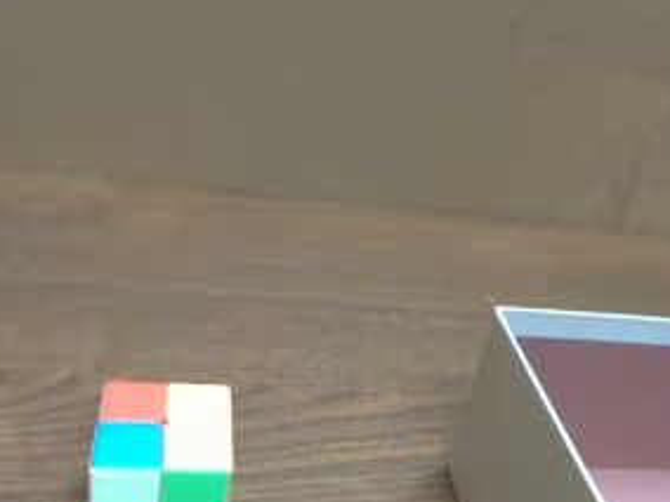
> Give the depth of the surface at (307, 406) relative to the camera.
Approx. 0.391 meters
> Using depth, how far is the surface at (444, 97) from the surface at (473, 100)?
Approx. 0.023 meters
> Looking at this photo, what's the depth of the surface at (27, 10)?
Approx. 0.536 meters
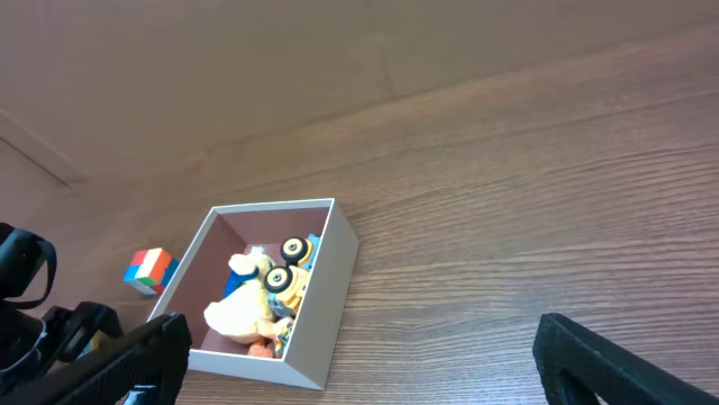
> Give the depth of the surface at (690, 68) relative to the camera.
Approx. 0.500 meters
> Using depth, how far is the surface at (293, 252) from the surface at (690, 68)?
Approx. 0.593 meters
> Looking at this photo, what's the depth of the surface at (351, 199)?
Approx. 0.558 meters
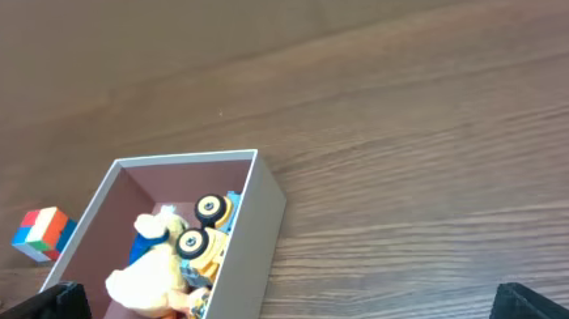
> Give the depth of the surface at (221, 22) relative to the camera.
Approx. 0.688 meters
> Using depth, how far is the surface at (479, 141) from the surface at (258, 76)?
Approx. 0.359 meters
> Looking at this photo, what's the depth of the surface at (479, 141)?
Approx. 0.461 meters
